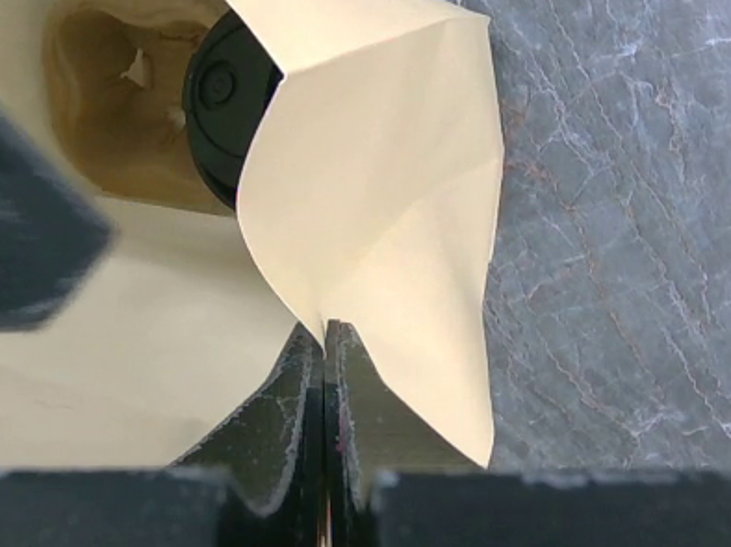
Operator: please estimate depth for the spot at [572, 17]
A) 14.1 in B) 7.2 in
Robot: A) 14.1 in
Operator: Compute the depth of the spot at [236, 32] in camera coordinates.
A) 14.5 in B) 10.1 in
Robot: B) 10.1 in
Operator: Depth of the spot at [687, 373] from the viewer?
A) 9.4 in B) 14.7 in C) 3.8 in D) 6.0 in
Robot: B) 14.7 in
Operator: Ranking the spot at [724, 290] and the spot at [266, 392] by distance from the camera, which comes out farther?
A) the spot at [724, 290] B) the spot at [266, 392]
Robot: A) the spot at [724, 290]
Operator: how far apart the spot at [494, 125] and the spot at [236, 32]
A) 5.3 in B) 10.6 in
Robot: A) 5.3 in
